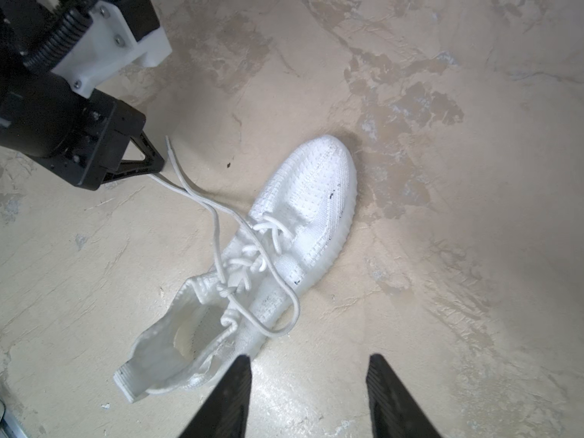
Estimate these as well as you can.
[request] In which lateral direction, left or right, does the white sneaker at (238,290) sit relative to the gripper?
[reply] left
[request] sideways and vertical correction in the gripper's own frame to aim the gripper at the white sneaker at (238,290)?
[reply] 0.052 m to the left and 0.042 m down
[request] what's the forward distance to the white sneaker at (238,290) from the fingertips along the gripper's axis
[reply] 0.094 m
